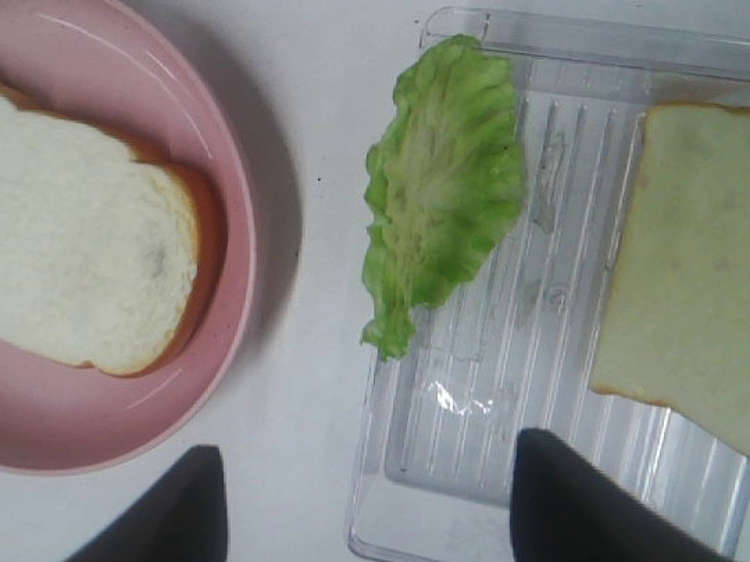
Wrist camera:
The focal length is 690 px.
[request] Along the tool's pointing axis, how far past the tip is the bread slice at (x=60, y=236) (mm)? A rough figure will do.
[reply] 182
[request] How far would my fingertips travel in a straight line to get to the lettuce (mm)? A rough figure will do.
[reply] 167
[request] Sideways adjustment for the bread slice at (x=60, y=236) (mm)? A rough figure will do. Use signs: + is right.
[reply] -119
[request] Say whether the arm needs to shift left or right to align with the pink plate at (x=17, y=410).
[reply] left
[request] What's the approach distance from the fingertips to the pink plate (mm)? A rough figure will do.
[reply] 187
